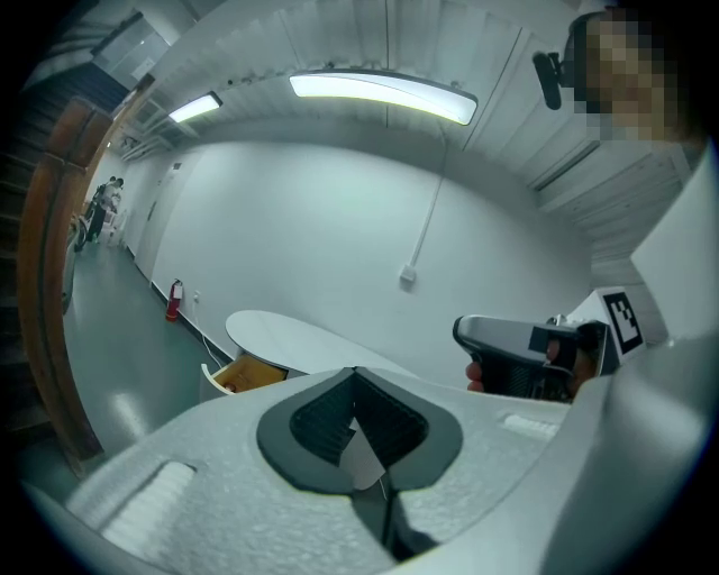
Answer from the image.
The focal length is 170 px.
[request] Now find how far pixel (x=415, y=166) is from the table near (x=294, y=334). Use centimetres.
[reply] About 149 centimeters apart.
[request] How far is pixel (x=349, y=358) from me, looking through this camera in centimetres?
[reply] About 86 centimeters.
